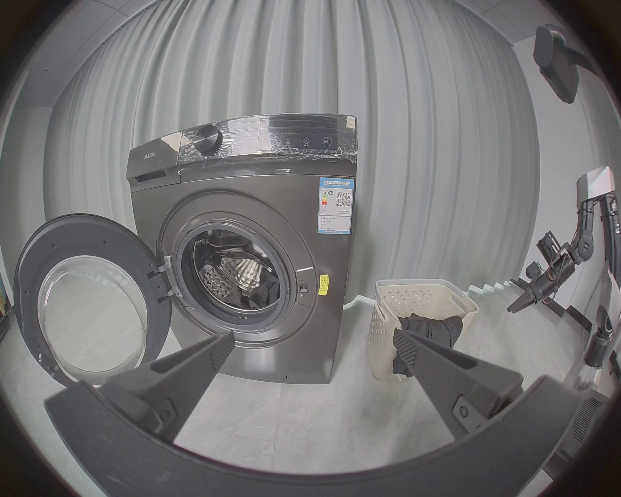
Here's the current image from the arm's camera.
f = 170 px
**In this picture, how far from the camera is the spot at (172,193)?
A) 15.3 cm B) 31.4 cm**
B

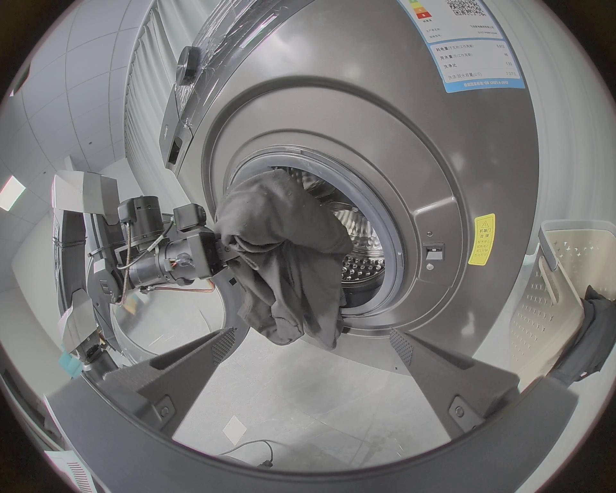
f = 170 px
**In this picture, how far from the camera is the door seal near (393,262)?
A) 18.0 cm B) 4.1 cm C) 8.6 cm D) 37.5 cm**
A

